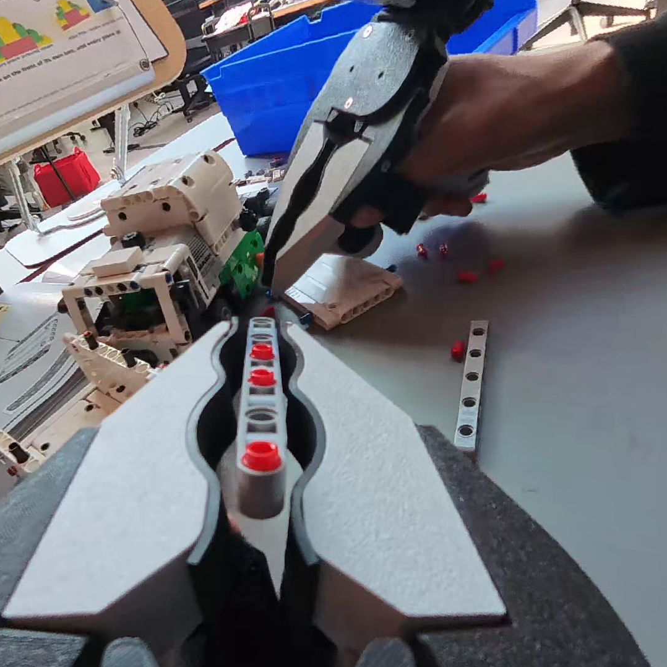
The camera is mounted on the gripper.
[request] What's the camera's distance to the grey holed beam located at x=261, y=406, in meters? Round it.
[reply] 0.09 m
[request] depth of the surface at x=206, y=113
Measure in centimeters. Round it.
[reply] 504 cm
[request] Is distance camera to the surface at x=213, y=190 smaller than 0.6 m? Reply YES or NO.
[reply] YES
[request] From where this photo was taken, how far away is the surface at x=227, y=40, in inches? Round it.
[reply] 120 in
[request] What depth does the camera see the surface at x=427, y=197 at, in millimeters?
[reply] 319 mm
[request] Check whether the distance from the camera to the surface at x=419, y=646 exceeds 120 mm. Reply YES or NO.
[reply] NO
